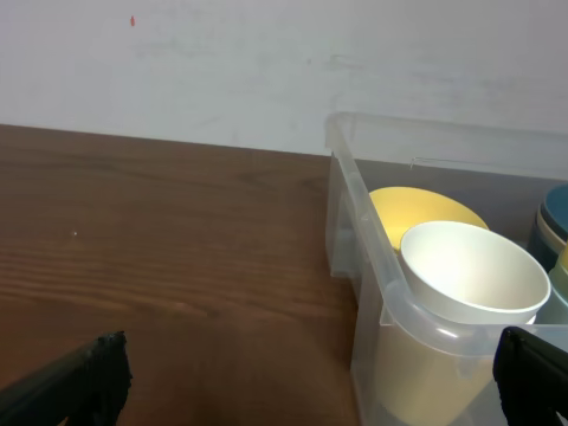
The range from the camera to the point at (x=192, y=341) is 297 millimetres.
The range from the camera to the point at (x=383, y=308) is 163 millimetres.
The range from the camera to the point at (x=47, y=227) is 401 millimetres.
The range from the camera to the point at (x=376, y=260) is 182 millimetres.
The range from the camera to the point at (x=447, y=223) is 229 millimetres.
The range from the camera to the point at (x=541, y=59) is 526 millimetres.
